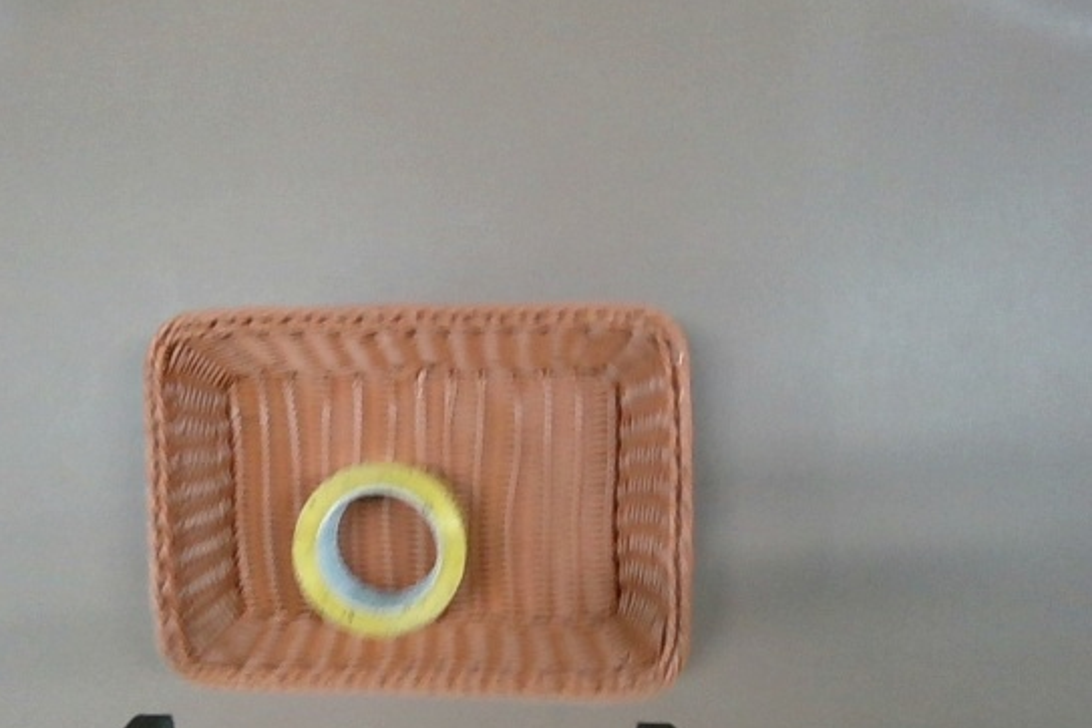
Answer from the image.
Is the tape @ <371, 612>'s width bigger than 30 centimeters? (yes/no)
no
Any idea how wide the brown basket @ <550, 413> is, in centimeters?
about 24.1 centimeters
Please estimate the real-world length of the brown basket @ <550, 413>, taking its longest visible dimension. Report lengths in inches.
about 13.5 inches
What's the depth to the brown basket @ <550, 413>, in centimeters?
about 53.7 centimeters
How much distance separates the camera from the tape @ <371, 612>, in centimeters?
about 50.3 centimeters
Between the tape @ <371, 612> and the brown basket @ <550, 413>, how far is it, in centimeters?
about 18.0 centimeters
